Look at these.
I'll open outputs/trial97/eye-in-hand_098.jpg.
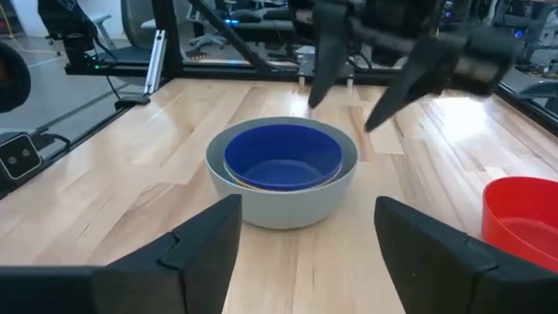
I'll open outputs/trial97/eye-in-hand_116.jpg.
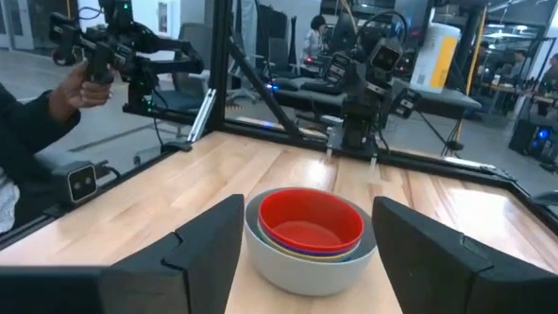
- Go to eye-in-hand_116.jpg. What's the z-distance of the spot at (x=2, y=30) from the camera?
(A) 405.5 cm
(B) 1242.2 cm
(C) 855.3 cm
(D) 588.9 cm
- A
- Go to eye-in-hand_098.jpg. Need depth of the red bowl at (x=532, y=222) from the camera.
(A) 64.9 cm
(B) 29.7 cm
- B
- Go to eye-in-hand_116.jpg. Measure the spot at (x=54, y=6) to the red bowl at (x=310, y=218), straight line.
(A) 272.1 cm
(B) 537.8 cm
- B
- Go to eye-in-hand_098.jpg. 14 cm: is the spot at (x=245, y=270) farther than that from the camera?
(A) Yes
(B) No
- A
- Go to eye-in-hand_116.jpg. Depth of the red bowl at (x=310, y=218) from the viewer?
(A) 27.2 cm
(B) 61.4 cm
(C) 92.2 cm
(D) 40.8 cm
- D
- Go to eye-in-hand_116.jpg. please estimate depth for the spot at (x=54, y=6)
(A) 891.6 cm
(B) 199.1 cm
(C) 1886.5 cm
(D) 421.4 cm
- D
